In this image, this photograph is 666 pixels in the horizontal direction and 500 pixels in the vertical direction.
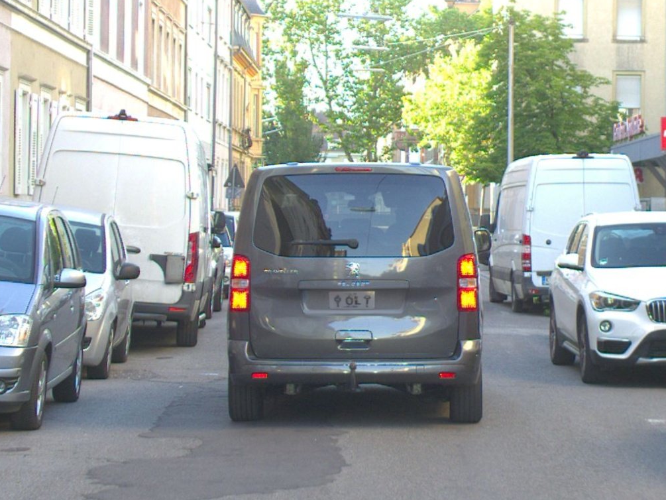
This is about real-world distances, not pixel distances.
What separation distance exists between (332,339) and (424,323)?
64cm

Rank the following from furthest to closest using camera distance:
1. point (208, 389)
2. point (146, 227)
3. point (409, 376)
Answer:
point (146, 227) > point (208, 389) > point (409, 376)

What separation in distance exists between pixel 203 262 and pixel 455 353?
1000cm

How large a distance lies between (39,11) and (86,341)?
23.0m

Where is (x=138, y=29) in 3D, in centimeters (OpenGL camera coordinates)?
(-466, 525, -5458)

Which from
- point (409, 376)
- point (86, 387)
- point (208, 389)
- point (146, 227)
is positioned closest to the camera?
point (409, 376)

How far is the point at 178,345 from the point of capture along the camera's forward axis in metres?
27.0

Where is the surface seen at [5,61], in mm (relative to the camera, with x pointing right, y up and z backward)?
(-5228, 2990, -36362)

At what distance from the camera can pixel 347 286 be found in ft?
51.2

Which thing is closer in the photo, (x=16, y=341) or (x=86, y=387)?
(x=16, y=341)

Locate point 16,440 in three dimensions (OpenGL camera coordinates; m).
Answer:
(-2.18, -1.31, -15.73)

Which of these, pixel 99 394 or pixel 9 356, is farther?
pixel 99 394

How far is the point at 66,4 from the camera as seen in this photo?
43438 mm

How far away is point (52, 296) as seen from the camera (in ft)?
52.9

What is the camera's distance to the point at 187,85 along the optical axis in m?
68.2

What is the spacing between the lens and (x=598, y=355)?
21.5 metres

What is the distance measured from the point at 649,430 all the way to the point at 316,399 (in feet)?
8.11

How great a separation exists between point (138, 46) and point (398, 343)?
132 feet

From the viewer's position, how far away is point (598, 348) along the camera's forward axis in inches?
855

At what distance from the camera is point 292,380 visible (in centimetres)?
1556

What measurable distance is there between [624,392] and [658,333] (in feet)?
2.67

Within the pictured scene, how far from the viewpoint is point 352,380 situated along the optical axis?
50.8 ft

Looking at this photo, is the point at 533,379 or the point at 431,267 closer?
the point at 431,267
